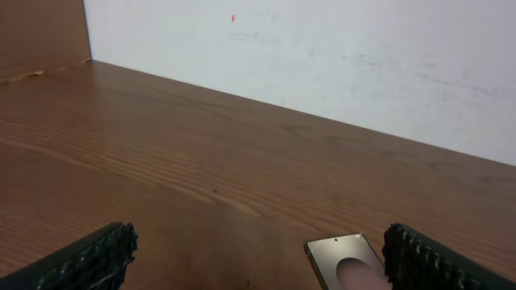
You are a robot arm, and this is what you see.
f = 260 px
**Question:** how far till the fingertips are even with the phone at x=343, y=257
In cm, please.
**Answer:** Approx. 12.8cm

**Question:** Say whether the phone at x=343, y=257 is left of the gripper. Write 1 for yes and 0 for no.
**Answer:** 0

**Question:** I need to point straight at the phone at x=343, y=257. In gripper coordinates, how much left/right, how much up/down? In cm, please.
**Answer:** 9.0cm right, 15.9cm down

